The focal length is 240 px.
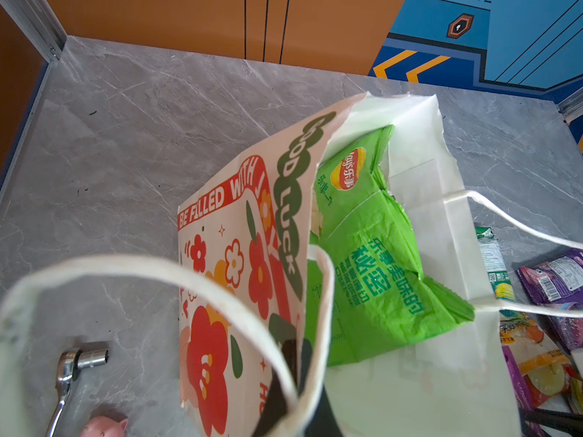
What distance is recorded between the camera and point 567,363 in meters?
0.365

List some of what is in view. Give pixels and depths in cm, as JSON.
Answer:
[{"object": "green snack packet", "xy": [372, 265], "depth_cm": 17.2}, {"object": "ratchet wrench", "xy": [70, 370], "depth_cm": 27.2}, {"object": "white paper bag", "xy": [221, 265], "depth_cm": 17.4}]

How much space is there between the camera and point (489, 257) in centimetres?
39.6

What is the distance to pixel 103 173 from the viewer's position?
36.9 centimetres

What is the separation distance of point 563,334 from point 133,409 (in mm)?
629

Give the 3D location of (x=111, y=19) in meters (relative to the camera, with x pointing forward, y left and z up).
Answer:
(0.433, 0.316, 0.328)

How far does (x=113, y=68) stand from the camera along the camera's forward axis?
0.429 m

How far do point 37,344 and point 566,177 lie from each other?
0.977 meters

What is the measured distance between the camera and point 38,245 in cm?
32.5

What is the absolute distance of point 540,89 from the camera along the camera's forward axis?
2.006ft

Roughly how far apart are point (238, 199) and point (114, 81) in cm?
43.0

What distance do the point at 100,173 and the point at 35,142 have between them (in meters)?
0.103

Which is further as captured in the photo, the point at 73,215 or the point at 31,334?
the point at 73,215

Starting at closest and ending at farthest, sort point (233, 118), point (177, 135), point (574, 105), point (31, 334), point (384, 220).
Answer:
point (384, 220), point (31, 334), point (177, 135), point (233, 118), point (574, 105)

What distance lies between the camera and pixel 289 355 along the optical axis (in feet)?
0.282

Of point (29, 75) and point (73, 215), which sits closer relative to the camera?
point (73, 215)

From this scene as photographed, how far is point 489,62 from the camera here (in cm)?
53.9

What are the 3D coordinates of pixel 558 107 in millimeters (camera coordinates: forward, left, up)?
(648, -731, 283)
